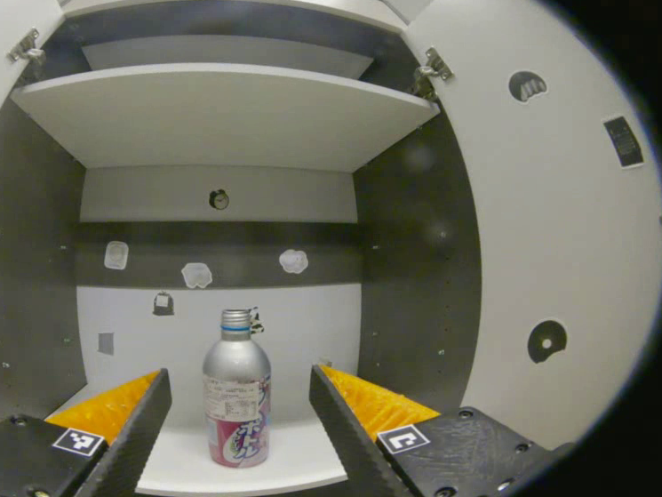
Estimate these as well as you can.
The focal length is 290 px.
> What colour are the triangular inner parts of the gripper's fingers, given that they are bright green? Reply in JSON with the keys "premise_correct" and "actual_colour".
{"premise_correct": false, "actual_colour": "orange"}
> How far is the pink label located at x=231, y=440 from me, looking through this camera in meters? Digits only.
0.186
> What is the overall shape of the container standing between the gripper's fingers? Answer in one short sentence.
It is roughly cylindrical, with rounded shoulders narrowing to a threaded neck.
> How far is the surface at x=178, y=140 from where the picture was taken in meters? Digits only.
0.312
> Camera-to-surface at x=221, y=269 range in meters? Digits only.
0.401
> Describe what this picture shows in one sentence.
A gripper with black and orange fingers reaches toward a silver and pink bottle standing in an open white and dark grey cabinet with various stickers or cutouts on its surfaces.
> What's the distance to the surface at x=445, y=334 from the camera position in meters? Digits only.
0.304
